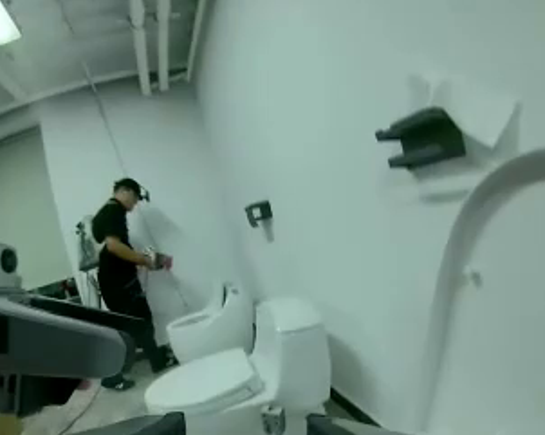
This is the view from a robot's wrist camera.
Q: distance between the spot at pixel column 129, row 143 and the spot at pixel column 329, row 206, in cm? About 221.5 centimeters.
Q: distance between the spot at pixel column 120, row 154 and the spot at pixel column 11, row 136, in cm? About 124.2 centimeters.
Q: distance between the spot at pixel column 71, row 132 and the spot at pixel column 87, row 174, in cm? About 48.6 centimeters.
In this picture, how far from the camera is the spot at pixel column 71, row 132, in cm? About 227.5 centimeters.
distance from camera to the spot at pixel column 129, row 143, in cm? About 245.1 centimeters.
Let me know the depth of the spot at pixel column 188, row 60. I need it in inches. About 92.7 inches.
